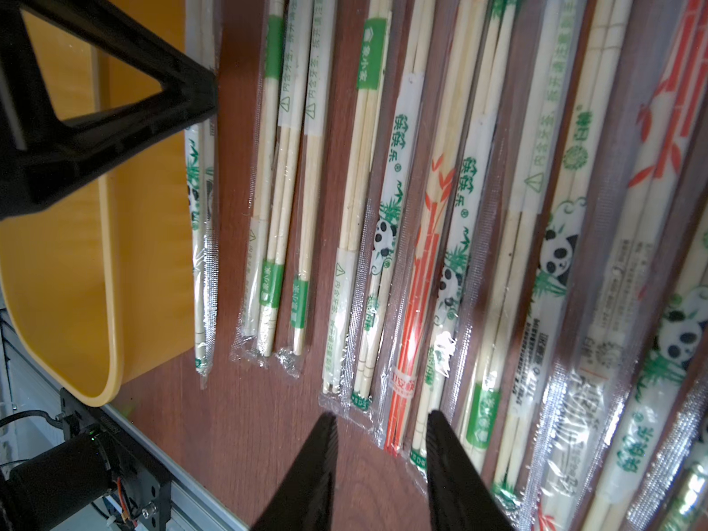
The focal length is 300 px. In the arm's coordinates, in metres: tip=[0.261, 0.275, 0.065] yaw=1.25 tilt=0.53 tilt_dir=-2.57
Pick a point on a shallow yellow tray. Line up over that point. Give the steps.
Shallow yellow tray: pixel (75, 259)
Spot straight below the gripper: (434, 365)
Offset right in the image ~ -0.301 m
Offset up in the image ~ 0.032 m
Image right, in the arm's axes = (cos(yaw), sin(yaw)) = (cos(1.25), sin(1.25)) = (0.315, 0.949)
Image up, in the arm's axes = (-sin(yaw), cos(yaw)) = (-0.949, 0.315)
Move = offset right * image right + offset up * image up = -0.301 * (0.315, 0.949) + 0.032 * (-0.949, 0.315) = (-0.125, -0.276) m
Target = tip + move = (0.261, 0.275) + (-0.125, -0.276) = (0.136, -0.001) m
Length of the move = sqrt((-0.125)**2 + (-0.276)**2) = 0.303 m
Lined up to begin with (within 0.02 m)? 0.303 >= 0.02, so no
